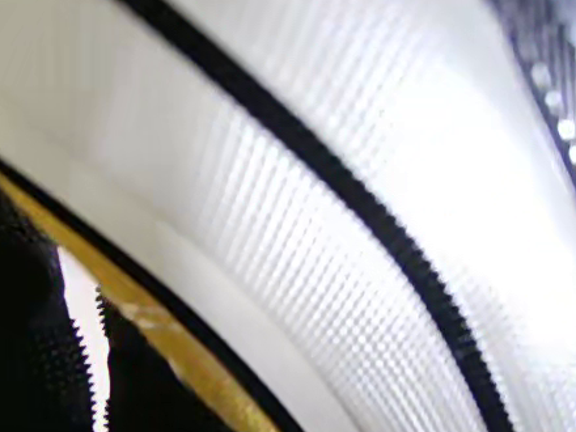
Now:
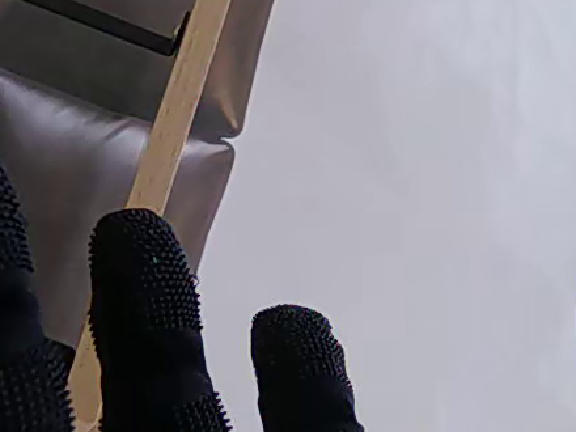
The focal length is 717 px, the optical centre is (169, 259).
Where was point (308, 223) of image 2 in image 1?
hidden
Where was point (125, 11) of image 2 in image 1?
out of view
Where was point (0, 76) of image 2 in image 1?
out of view
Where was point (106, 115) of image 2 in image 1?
out of view
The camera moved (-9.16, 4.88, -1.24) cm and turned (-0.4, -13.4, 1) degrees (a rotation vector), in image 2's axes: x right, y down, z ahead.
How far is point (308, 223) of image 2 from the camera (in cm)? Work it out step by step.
Match in image 1: hidden, so can't triangulate
Estimated depth ≈ 51.1 cm
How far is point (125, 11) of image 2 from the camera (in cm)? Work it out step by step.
Match in image 1: out of view, so can't triangulate
Estimated depth ≈ 54.7 cm
